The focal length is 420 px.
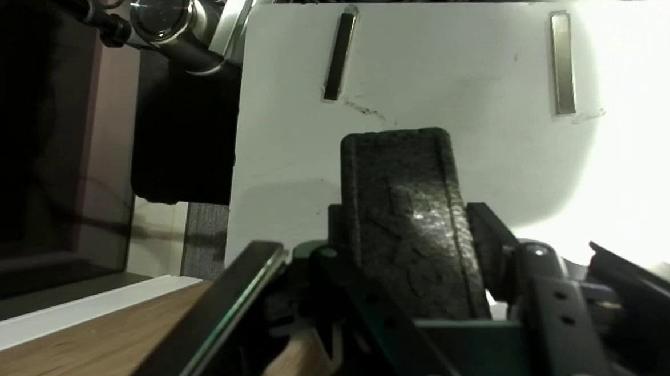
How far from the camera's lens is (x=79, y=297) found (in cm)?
112.3

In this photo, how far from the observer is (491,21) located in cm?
26.4

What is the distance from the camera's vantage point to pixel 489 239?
143mm

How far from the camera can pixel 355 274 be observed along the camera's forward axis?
0.109 m

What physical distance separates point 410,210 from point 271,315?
0.220ft

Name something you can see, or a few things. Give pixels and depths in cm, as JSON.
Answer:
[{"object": "white panel", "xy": [452, 67], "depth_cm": 26.9}]

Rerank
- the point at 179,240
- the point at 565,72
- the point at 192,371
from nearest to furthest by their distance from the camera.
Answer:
the point at 192,371
the point at 565,72
the point at 179,240

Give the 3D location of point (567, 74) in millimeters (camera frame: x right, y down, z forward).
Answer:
(140, -68, 251)

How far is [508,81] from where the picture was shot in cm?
26.0

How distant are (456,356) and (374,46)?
0.237 metres

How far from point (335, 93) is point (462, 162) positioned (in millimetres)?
97

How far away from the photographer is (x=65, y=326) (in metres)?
0.894

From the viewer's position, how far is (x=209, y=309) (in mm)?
97

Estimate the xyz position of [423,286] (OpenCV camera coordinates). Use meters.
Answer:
(0.029, 0.033, 0.140)

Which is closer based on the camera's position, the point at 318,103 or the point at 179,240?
the point at 318,103

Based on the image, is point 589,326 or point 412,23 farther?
point 412,23

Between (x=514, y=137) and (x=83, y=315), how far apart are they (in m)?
1.046

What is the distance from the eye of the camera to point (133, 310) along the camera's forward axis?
3.411ft
